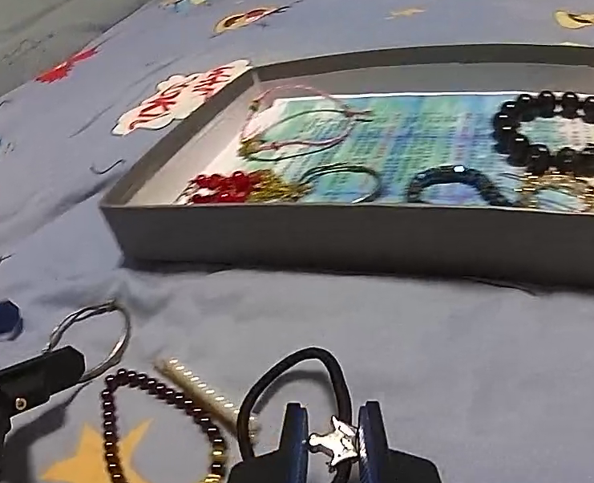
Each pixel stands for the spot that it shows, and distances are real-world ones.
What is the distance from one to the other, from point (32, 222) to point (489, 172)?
1.003 feet

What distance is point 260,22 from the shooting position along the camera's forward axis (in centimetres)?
63.1

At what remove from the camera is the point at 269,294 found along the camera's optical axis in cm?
20.1

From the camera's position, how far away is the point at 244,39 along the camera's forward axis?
0.570m

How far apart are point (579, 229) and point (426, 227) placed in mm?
55

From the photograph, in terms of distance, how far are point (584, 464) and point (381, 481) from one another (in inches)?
2.82

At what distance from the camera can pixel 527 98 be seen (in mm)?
267

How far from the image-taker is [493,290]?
0.554ft

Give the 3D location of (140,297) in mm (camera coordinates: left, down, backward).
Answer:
(75, 25, -227)

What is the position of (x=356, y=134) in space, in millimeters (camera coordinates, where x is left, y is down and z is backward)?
(-36, -67, -303)

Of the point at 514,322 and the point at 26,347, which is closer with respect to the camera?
the point at 514,322

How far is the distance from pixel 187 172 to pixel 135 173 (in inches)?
1.64

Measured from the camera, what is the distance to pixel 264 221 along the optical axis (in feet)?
0.658

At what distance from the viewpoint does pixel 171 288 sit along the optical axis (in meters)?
0.222

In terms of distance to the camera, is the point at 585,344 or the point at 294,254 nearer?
the point at 585,344

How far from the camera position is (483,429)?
0.129 m

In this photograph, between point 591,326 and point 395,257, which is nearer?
point 591,326

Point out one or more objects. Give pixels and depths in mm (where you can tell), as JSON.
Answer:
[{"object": "box", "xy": [415, 249], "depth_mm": 180}, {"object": "bangle", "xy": [94, 329]}, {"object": "pearl clip", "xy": [207, 389], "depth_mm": 173}, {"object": "hair tie", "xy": [303, 377]}, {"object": "purple bracelet", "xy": [151, 441]}]
